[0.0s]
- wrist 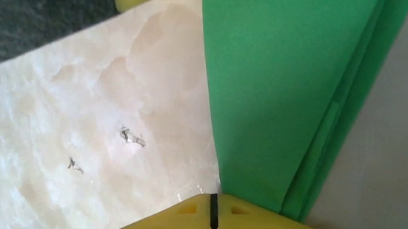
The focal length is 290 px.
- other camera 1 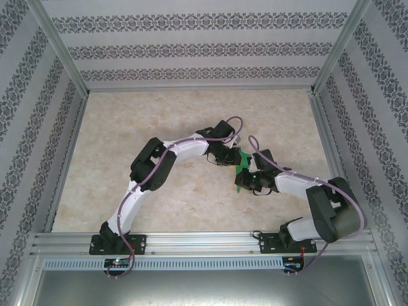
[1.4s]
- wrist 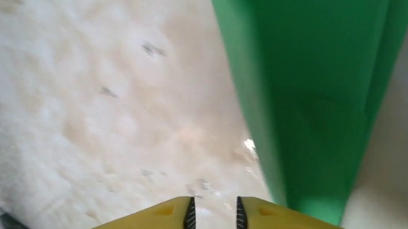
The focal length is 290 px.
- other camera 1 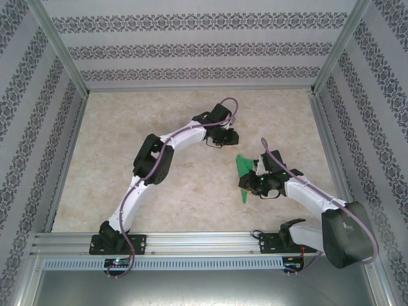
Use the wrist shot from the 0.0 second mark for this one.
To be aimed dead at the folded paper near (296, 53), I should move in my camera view up.
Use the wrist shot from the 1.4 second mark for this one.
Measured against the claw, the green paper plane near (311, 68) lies right.
